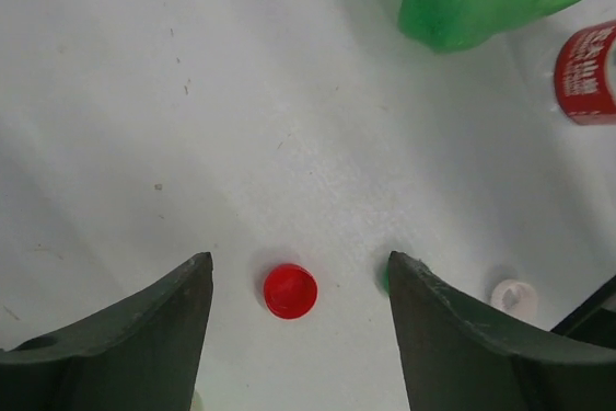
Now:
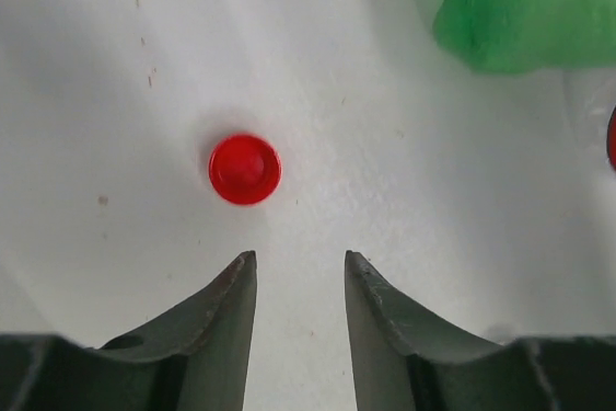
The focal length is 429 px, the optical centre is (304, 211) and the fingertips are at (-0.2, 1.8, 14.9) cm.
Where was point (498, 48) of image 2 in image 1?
[451, 30]
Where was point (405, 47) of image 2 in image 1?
[379, 41]
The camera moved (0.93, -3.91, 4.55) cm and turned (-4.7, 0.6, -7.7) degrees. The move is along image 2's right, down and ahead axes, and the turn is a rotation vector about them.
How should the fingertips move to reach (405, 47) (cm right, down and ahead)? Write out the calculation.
Same point in image 1: (379, 41)
Lens distortion: small
With the camera's turn undone = (379, 41) rotated by (4.7, -0.6, 7.7) degrees = (402, 11)
Shift in y = 11 - 47 = -36 px
Pixels from centre = 11 - 211 = -200 px
Depth = (focal length * move down - pixels from centre * move ahead) / shift = (429 * (-3.91) - (-200) * 4.55) / (-36) = (-1677.39 - (-910)) / (-36) = -767.39 / (-36) = 21.3 cm
Right of the camera = (x - centre x) * depth / focal length = (405 - 304) * 21.3 / 429 = 5.0 cm
Down from the camera = (y - centre y) * depth / focal length = (47 - 211) * 21.3 / 429 = -8.1 cm
Offset = (right, down, depth) - fingertips = (5.0, -8.1, 21.3) - (-0.2, 1.8, 14.9) = (5.2, -9.9, 6.4) cm
If I closed now, would that point be between the fingertips? no
